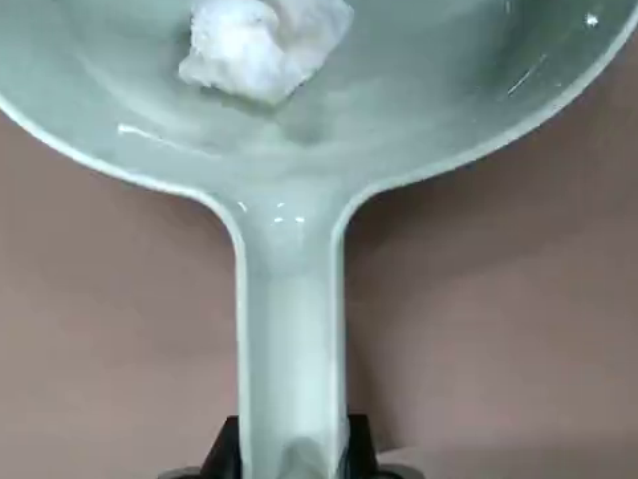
**Where in the image do you see the paper, and how far from the camera (in mm)? It may not be in the frame, in which case answer 'N/A'.**
column 265, row 21, 191 millimeters

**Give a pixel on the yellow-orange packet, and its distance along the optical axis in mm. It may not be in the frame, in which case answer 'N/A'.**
N/A

**how far away is the point at column 114, row 374 from the camera in this shot
[mm] Roughly is fine.**
about 218 millimeters

